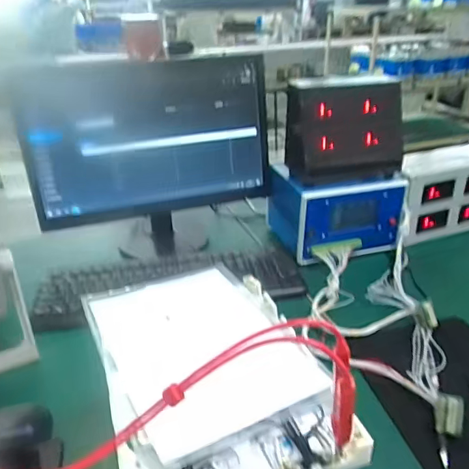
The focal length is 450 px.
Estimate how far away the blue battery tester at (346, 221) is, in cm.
85.7
